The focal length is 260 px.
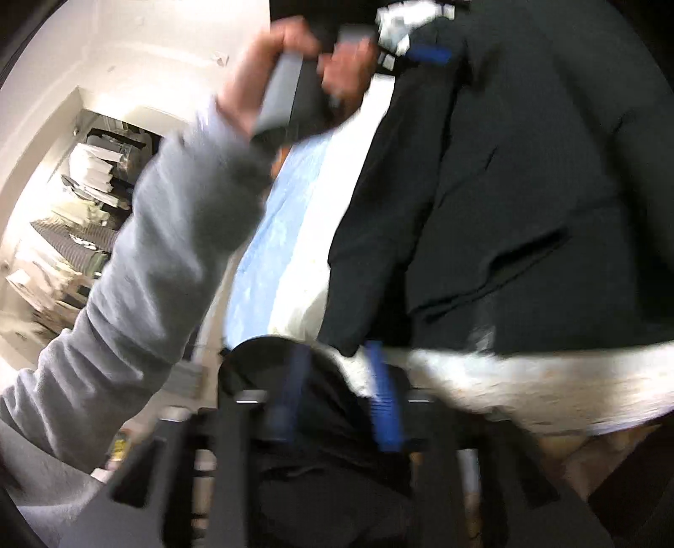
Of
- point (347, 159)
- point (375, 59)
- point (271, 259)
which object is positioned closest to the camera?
point (375, 59)

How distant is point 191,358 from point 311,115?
270.5cm

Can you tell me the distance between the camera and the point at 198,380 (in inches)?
82.69

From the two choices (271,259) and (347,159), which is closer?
(347,159)

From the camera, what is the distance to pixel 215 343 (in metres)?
2.391

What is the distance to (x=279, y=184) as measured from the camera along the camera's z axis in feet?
3.394

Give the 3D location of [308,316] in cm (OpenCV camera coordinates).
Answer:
(-4.2, 5.9, 37.2)

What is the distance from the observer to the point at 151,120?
113.3cm

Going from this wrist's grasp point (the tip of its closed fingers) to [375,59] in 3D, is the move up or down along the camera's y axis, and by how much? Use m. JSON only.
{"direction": "up", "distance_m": 0.183}

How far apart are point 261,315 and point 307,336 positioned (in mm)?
298

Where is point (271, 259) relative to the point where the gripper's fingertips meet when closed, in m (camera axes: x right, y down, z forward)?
(-0.192, -0.087, 0.593)

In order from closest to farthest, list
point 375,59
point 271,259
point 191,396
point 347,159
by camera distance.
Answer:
point 375,59, point 347,159, point 271,259, point 191,396

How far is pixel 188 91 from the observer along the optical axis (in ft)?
3.833

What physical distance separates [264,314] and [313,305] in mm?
268

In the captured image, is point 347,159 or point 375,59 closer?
point 375,59

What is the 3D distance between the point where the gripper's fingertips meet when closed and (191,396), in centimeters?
247.9

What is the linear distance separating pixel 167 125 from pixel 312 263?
163.7cm

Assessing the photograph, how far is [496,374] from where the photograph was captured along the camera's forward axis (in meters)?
0.113

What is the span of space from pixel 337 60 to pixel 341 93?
30mm

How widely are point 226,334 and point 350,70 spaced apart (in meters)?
0.913

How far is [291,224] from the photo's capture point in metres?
0.666

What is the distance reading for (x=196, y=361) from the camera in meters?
2.217

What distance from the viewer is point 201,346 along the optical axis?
231.0 centimetres

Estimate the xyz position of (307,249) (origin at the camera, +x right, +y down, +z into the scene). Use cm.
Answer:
(-5.7, -5.1, 48.9)

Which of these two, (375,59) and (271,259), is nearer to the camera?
(375,59)

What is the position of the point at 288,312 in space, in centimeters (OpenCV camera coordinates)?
(-8.8, 6.4, 45.3)
